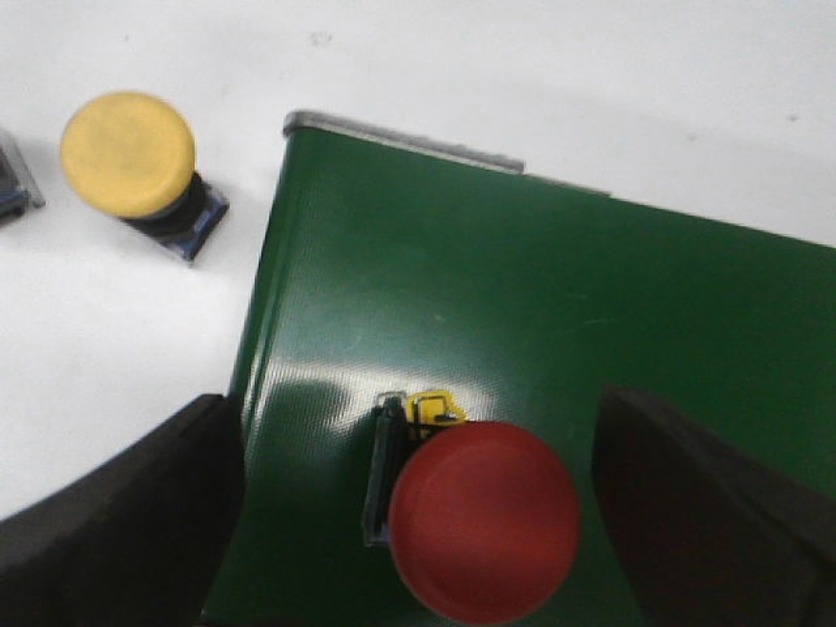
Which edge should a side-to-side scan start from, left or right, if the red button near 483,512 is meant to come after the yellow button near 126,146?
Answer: left
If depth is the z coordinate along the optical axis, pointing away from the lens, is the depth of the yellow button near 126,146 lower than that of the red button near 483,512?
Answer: no
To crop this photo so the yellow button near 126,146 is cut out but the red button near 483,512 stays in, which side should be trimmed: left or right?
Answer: left
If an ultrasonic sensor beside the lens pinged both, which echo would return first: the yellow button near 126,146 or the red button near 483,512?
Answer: the red button
